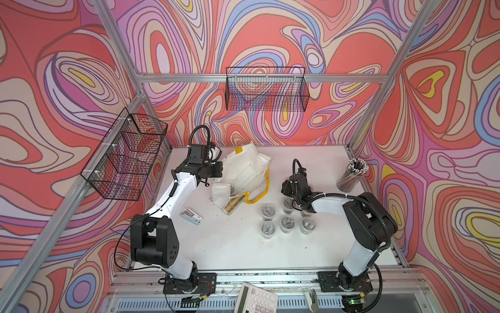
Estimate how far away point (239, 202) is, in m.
0.970
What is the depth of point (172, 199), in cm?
50.1
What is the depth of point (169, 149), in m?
1.234
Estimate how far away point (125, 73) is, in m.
0.850
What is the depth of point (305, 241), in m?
0.859
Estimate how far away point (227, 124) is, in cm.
113.6
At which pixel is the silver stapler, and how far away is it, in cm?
(189, 215), 90.5 cm
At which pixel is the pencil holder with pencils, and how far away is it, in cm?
(348, 180), 95.3 cm
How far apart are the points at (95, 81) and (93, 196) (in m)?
0.407
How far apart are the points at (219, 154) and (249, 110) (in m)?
0.436
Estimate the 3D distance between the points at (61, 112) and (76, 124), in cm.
5.7
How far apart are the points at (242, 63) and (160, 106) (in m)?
0.495
